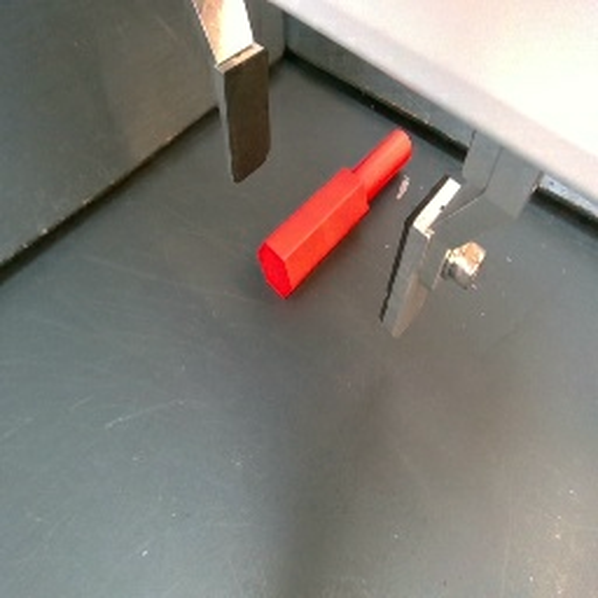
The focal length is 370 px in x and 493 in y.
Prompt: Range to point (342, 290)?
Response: Around 172 mm.

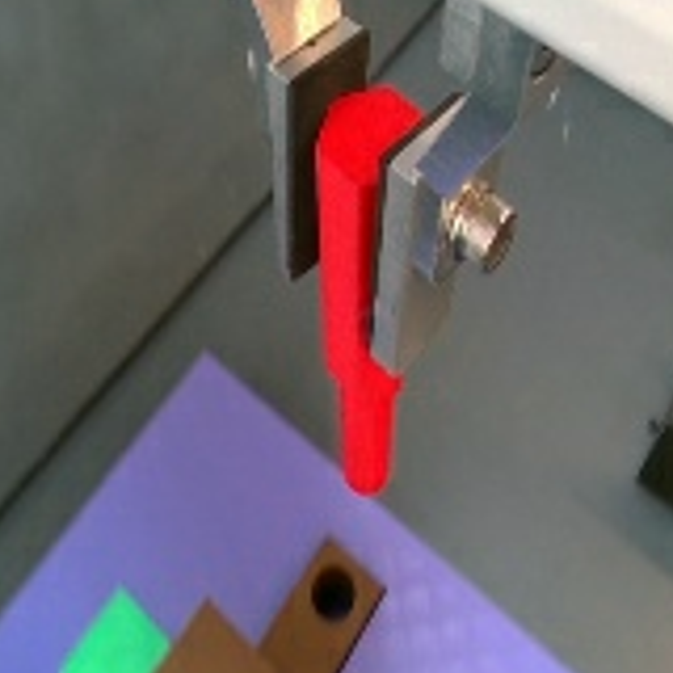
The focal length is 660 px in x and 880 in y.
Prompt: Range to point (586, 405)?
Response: Around 391 mm.

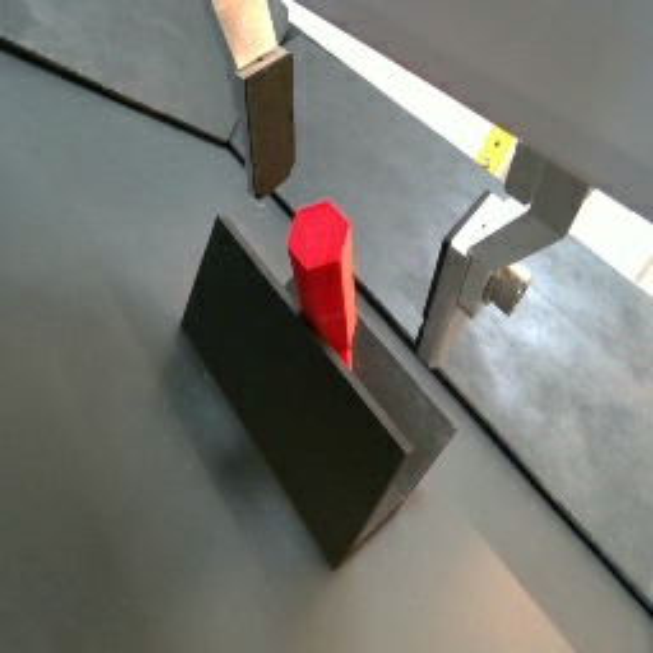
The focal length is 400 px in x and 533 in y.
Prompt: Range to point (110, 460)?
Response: Around 132 mm.

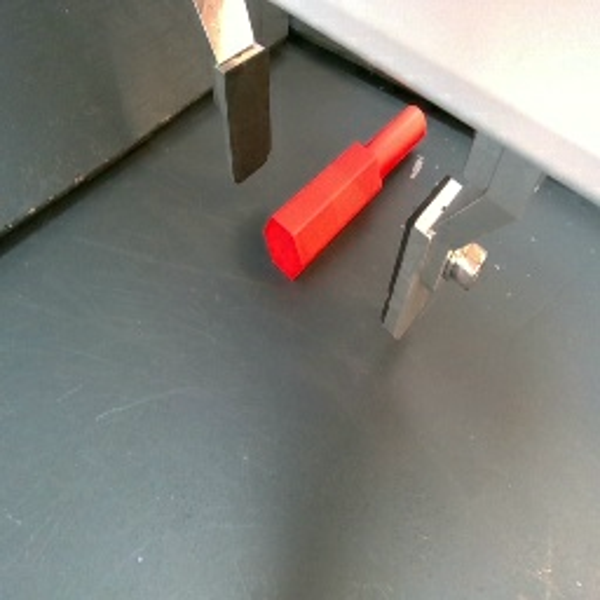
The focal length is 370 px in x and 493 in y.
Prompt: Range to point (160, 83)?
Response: Around 197 mm.

